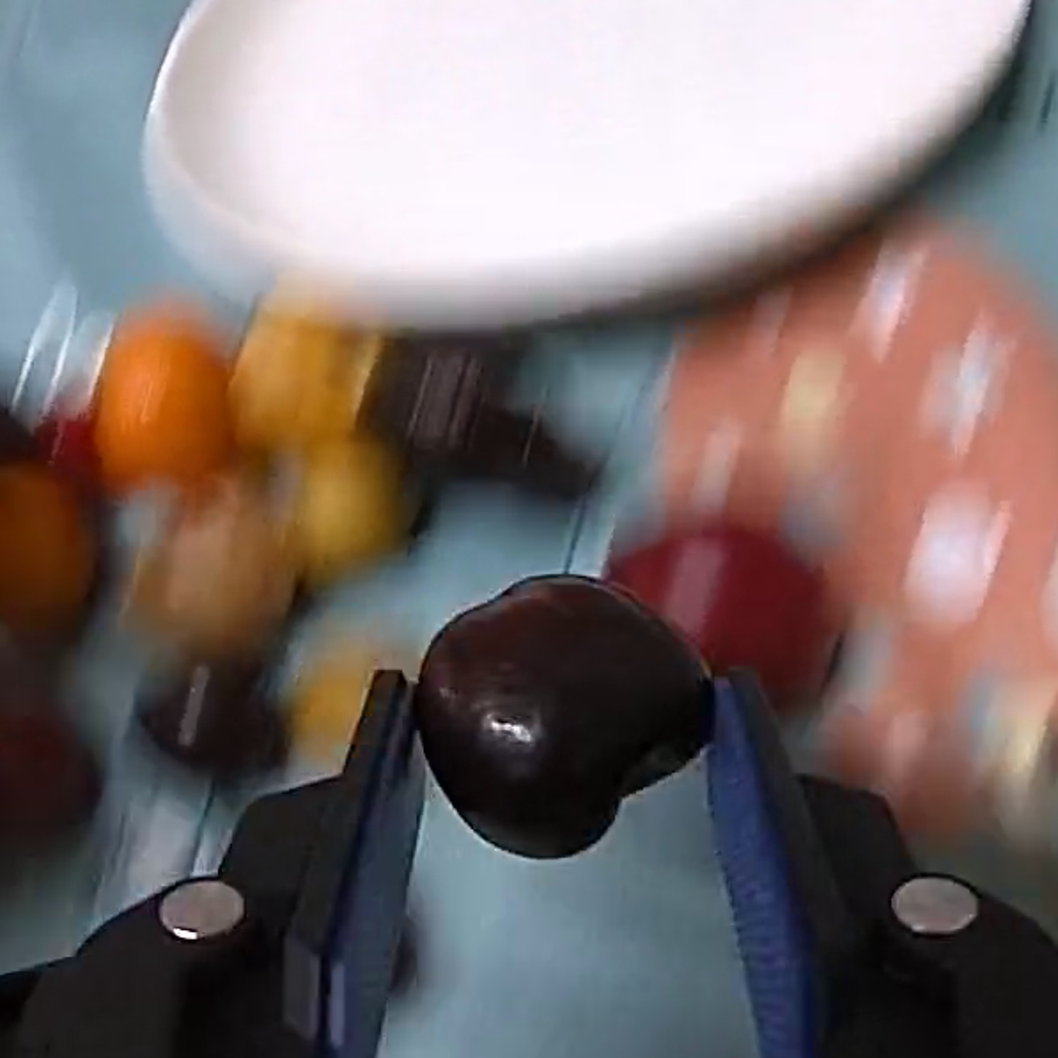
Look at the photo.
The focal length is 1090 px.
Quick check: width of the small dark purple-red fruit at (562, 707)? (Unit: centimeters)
To grasp the small dark purple-red fruit at (562, 707), the gripper must open about 3.3 cm.
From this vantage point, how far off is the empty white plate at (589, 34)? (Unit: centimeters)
The range from the camera to the empty white plate at (589, 34) is 30.9 cm.
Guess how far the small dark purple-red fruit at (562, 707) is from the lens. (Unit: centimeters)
The z-distance from the camera to the small dark purple-red fruit at (562, 707) is 11.9 cm.
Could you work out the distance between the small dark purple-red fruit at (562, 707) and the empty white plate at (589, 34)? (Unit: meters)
The direct distance between the small dark purple-red fruit at (562, 707) and the empty white plate at (589, 34) works out to 0.241 m.
